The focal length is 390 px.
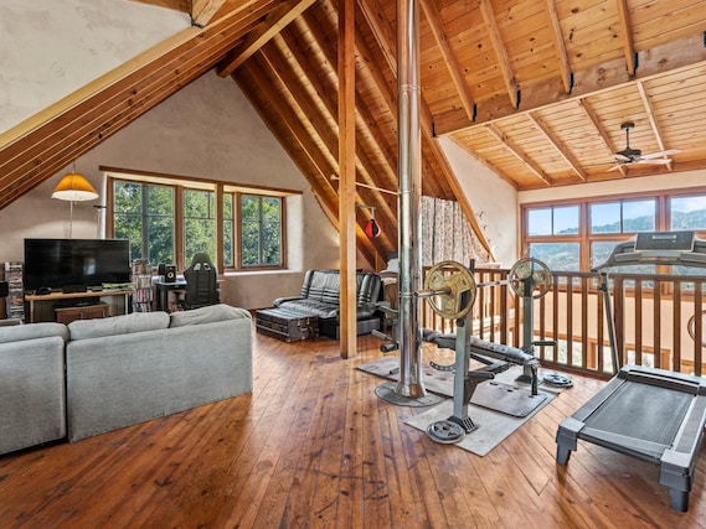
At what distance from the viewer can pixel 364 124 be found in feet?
19.9

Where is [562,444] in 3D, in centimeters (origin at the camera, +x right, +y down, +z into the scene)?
(117, 100, 215)

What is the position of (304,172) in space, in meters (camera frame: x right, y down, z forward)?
(-0.98, -1.89, 8.17)

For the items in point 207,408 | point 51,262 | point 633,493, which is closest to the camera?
point 633,493

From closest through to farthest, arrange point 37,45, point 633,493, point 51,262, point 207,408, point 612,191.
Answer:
point 633,493 → point 37,45 → point 207,408 → point 51,262 → point 612,191

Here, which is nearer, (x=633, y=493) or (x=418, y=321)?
(x=633, y=493)

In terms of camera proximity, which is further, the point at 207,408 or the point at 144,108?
the point at 144,108

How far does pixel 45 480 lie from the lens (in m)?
2.13

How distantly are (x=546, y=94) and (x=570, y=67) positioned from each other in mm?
354

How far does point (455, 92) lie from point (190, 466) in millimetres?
5094

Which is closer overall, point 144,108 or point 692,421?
point 692,421

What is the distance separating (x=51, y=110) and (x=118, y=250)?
388cm

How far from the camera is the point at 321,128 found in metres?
6.65

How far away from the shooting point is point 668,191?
6426 mm

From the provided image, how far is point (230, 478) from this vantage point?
6.90ft

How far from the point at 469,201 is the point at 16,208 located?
21.7ft

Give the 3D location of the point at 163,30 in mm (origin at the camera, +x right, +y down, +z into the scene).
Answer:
(-1308, -1623, 2792)

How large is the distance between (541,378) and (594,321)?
4420 mm

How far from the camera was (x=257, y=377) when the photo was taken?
148 inches

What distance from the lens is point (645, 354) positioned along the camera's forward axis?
711 centimetres

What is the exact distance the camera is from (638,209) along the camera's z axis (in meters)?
6.88

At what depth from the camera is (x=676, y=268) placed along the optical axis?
667cm

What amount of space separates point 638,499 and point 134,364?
9.78 feet
